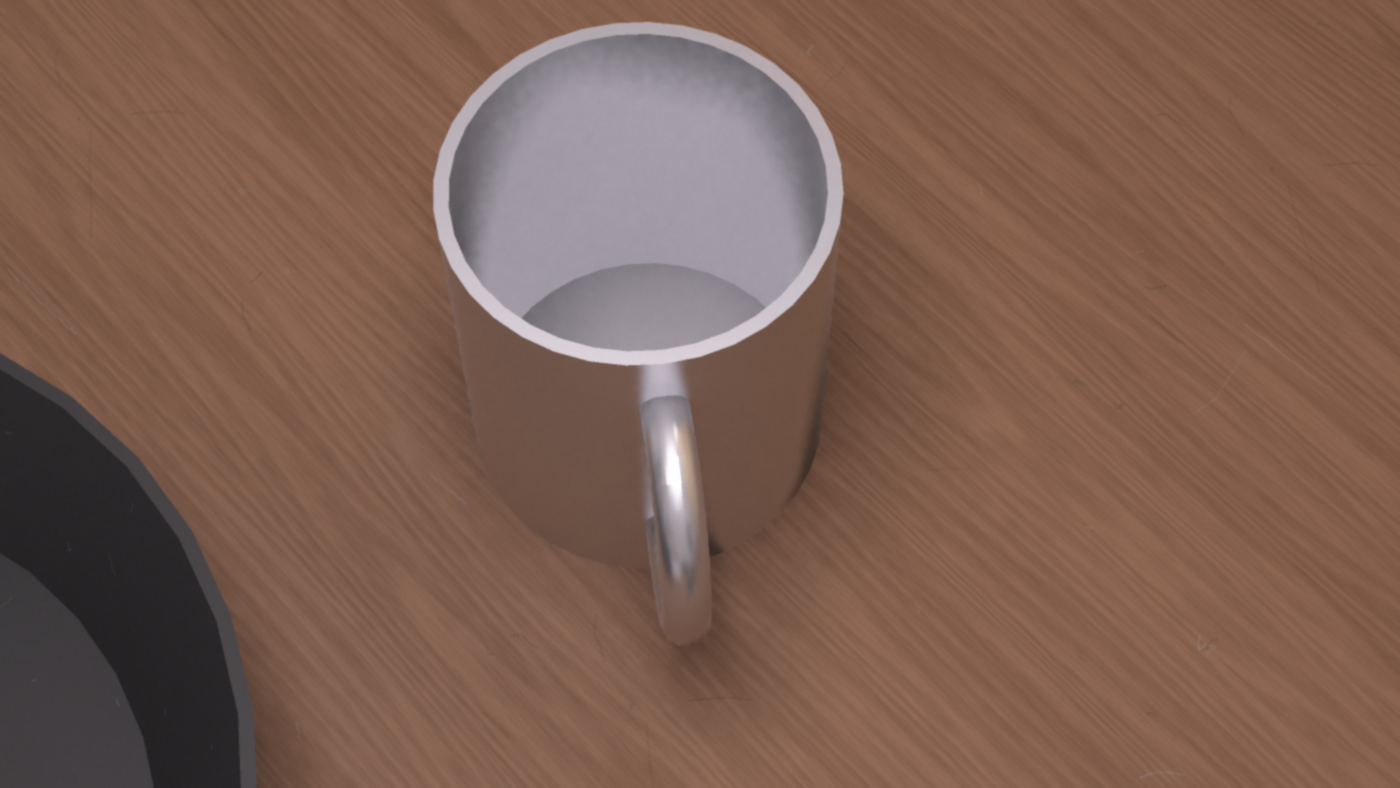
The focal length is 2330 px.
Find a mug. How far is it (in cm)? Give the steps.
Position in the image: (643, 251)
Endpoints: (602, 562), (654, 23)
Size in the image = √((654 - 602)² + (562 - 23)²) = 542 px
Physical size ≈ 12.0 cm
Distance from the camera = focal length × physical size / size in the image = 2330 × 12.0 / 542 = 51.6 cm
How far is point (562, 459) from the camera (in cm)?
47.7
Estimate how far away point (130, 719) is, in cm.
49.4
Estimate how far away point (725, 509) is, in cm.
50.0
